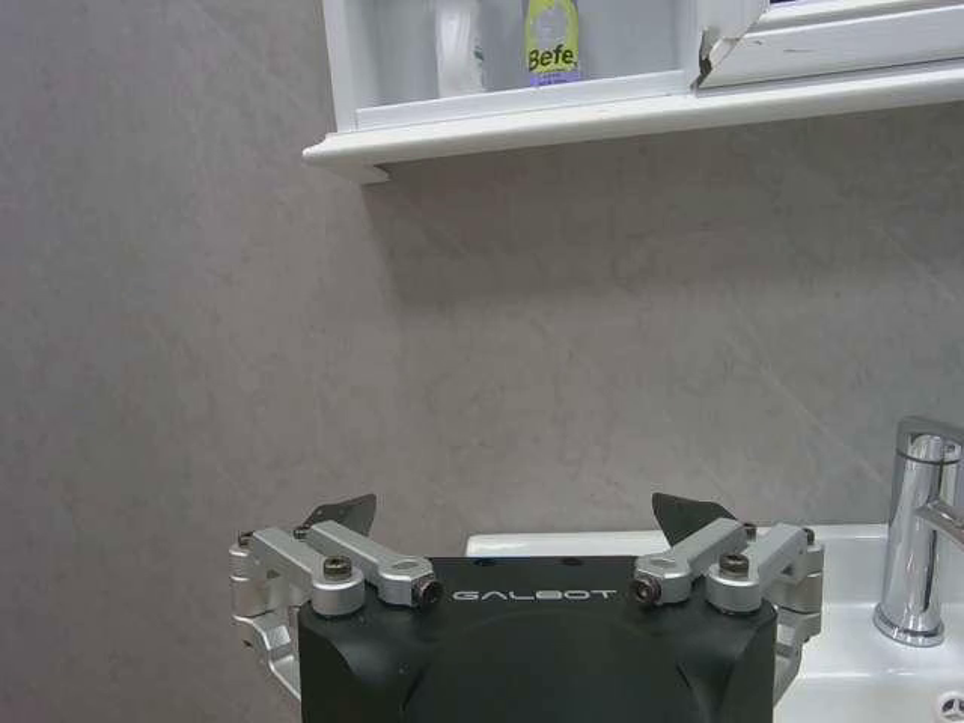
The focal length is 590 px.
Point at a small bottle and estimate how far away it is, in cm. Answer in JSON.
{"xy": [549, 38], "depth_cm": 46.4}
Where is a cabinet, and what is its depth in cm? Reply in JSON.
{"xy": [497, 130], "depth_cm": 43.9}
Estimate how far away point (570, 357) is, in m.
0.576
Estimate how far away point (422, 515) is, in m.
0.628
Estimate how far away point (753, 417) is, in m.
0.563
